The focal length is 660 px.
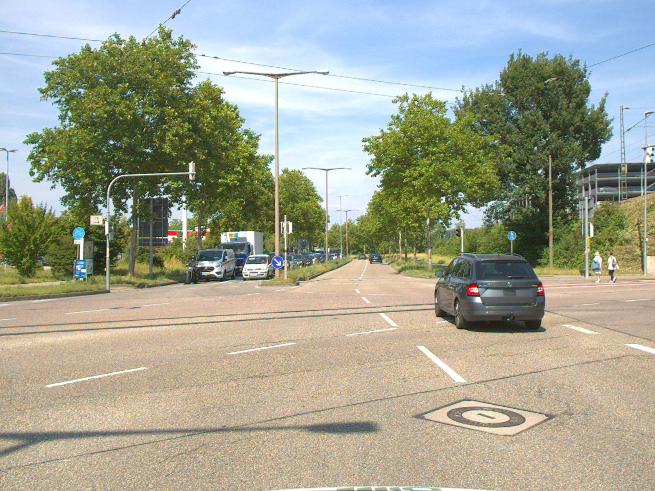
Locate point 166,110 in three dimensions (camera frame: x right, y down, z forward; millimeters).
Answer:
(-8670, -6969, 36063)

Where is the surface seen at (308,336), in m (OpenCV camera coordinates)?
(-0.35, 1.57, 12.05)

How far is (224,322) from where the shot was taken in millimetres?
14585

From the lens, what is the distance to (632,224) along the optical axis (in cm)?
4795

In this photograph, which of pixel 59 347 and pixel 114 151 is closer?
pixel 59 347

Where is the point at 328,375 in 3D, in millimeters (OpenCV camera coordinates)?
(20, 1512, 8051)

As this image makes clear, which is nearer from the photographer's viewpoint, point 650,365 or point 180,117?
point 650,365

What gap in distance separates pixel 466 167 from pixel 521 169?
11.1 m

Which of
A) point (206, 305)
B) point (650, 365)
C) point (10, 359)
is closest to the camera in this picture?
point (650, 365)

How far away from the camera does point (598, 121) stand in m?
53.3

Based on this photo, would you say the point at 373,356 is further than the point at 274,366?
Yes

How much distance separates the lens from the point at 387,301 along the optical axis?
20389 millimetres

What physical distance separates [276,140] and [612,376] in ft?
88.4

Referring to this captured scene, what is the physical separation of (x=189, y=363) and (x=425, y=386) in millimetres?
3459

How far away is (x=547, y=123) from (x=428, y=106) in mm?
10893

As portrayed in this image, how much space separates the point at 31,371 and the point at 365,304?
474 inches

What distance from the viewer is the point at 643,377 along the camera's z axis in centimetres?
784

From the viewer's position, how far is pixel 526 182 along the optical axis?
51955 millimetres

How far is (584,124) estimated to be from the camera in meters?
52.5

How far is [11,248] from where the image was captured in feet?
138

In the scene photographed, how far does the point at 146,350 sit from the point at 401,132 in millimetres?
39531

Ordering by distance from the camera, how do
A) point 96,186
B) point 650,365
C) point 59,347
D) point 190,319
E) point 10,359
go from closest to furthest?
point 650,365
point 10,359
point 59,347
point 190,319
point 96,186

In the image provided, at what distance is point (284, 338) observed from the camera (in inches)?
463
